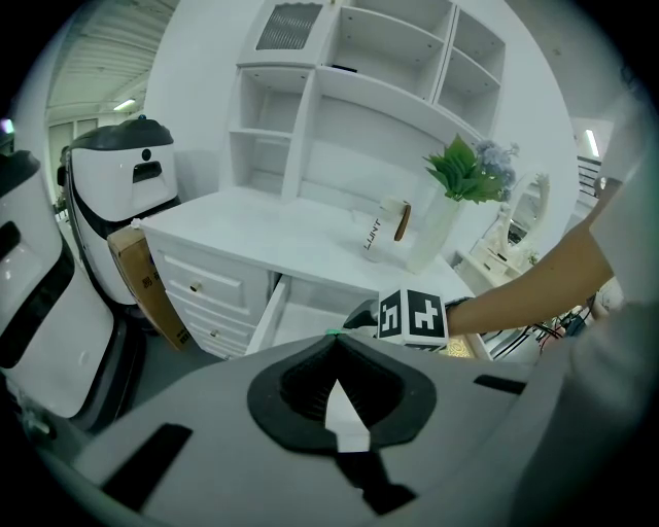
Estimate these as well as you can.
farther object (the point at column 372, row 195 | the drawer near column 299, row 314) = point at column 372, row 195
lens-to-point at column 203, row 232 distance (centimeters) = 28.8
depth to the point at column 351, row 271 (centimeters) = 32.1
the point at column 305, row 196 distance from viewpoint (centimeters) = 75.7
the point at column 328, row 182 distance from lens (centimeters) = 73.4
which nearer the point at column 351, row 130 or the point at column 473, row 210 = point at column 351, row 130
